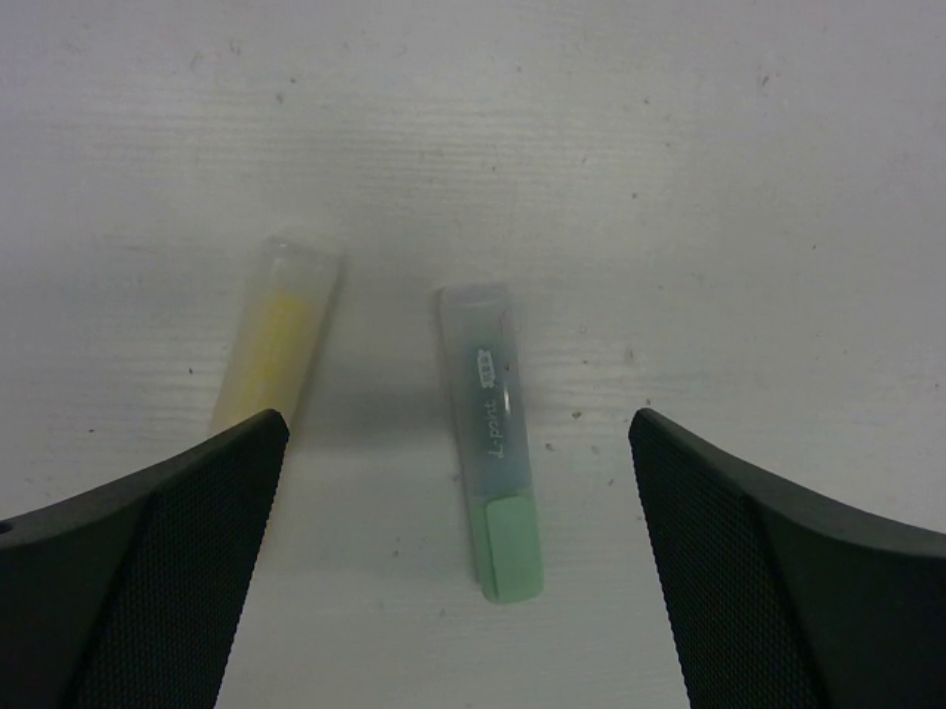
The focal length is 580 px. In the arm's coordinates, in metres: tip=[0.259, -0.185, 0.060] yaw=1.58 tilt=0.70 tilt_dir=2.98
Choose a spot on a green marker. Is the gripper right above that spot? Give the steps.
Green marker: at (492, 443)
Going straight down, the gripper lands at: (434, 406)
Gap right in the picture: about 0.020 m
Gap up in the picture: about -0.013 m
Picture right, in the arm's axes = (cos(yaw), sin(yaw)) = (cos(1.58), sin(1.58)) = (-0.009, 1.000)
Picture up, in the arm's axes = (-sin(yaw), cos(yaw)) = (-1.000, -0.009)
Move = gap right * picture right + gap up * picture up = 0.020 * (-0.009, 1.000) + (-0.013) * (-1.000, -0.009) = (0.013, 0.020) m
Target = tip + move = (0.259, -0.185) + (0.013, 0.020) = (0.272, -0.165) m
Length of the move = sqrt(0.013^2 + 0.020^2) = 0.024 m
Lined up (within 0.02 m)? 0.024 >= 0.02, so no
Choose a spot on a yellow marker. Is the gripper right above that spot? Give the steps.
Yellow marker: at (278, 340)
Going straight down, the gripper lands at: (434, 406)
Gap right in the picture: about -0.050 m
Gap up in the picture: about 0.024 m
Picture right, in the arm's axes = (cos(yaw), sin(yaw)) = (cos(1.58), sin(1.58)) = (-0.009, 1.000)
Picture up, in the arm's axes = (-sin(yaw), cos(yaw)) = (-1.000, -0.009)
Move = gap right * picture right + gap up * picture up = -0.050 * (-0.009, 1.000) + 0.024 * (-1.000, -0.009) = (-0.024, -0.050) m
Target = tip + move = (0.259, -0.185) + (-0.024, -0.050) = (0.235, -0.235) m
Length of the move = sqrt((-0.024)^2 + (-0.050)^2) = 0.055 m
Lined up (within 0.02 m)? 0.055 >= 0.02, so no
